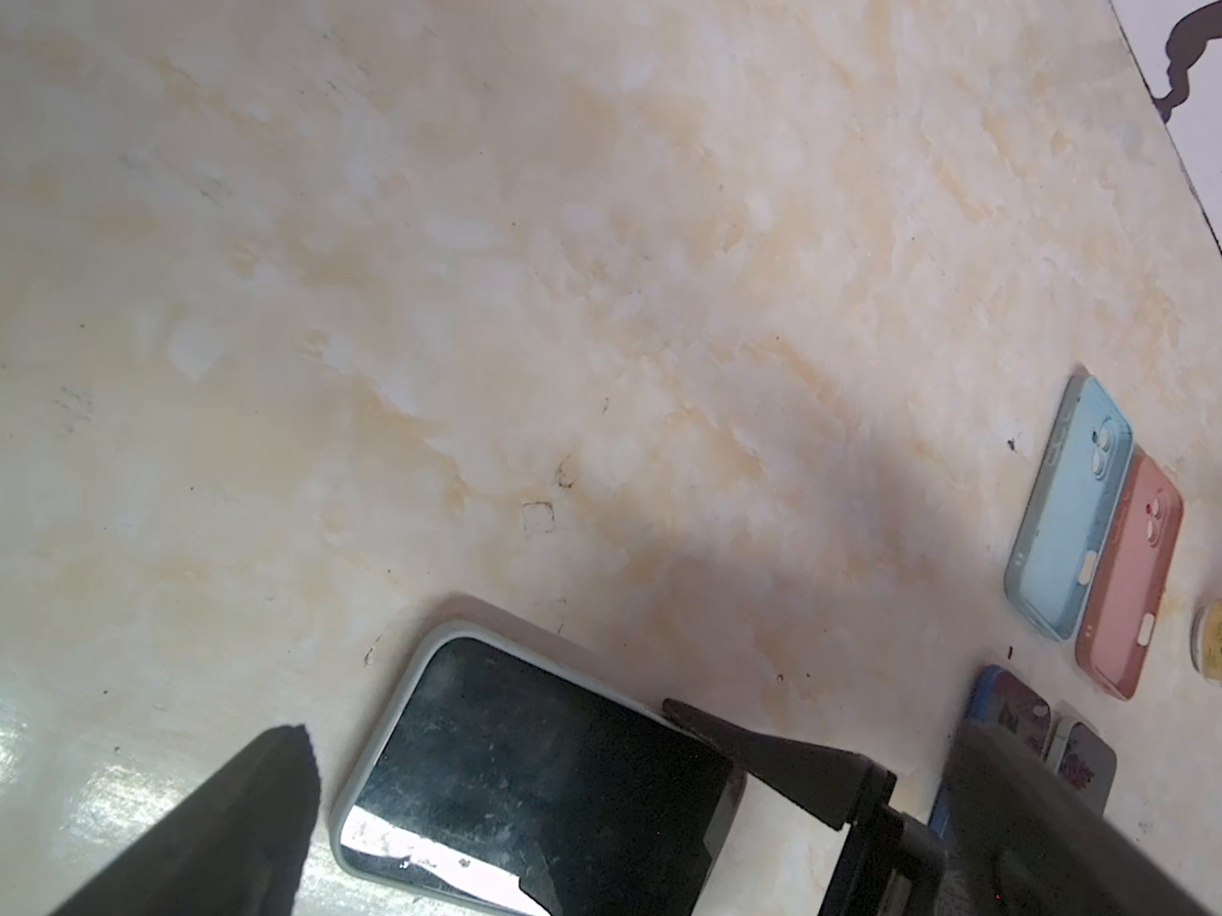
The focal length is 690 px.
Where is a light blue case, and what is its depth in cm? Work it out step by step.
Location: (1091, 444)
Endpoints: (1034, 622), (1108, 395)
Size in pixels = √((1108 - 1034)² + (622 - 395)²) = 239 px
Actual size ≈ 15.4 cm
Distance = focal length · actual size / size in pixels = 690 · 15.4 / 239 = 44.5 cm
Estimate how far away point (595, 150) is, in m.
0.258
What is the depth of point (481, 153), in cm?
23.4
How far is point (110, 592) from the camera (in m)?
0.182
